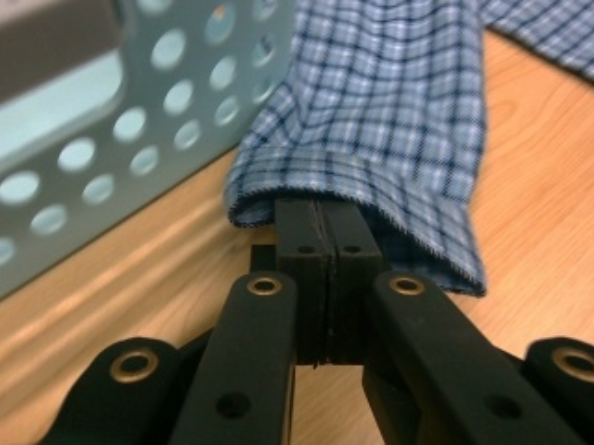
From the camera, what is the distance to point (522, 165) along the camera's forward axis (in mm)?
164

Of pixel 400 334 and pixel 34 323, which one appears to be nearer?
pixel 400 334

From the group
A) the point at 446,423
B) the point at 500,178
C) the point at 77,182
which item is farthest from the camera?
the point at 500,178

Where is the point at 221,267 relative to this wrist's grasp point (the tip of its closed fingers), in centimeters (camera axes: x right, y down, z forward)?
(-3.1, 1.4, 2.6)

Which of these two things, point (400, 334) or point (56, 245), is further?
point (56, 245)

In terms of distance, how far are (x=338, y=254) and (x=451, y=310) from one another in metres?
0.025

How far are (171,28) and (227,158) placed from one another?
62 mm

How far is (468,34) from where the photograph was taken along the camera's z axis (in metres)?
0.186

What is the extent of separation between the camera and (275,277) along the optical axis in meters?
0.080

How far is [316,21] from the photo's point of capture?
19.0cm

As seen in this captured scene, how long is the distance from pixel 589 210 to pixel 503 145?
39mm

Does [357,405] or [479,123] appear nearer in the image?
[357,405]

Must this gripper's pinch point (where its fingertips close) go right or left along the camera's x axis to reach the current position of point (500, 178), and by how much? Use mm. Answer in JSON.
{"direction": "right", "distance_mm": 74}

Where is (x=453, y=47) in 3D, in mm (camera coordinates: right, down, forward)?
(70, -79, 184)

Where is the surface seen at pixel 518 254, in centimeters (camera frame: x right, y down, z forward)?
(7.8, 1.1, 14.5)

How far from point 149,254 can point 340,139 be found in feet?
0.284

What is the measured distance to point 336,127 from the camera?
168mm

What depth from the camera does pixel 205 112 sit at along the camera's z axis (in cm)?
13.5

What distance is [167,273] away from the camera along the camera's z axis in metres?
0.136

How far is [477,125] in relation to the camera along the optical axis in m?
0.165

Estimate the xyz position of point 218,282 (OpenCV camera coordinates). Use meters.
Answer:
(-0.027, 0.020, 0.135)

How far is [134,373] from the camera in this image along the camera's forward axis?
0.059 metres

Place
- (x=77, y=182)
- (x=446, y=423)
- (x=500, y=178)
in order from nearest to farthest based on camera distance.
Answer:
1. (x=446, y=423)
2. (x=77, y=182)
3. (x=500, y=178)

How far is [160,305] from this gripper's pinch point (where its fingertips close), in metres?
0.059

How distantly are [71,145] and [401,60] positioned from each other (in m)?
0.148

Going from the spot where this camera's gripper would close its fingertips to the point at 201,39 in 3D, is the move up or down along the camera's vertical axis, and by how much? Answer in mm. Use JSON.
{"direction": "up", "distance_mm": 54}

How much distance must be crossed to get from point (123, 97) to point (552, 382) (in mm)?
113
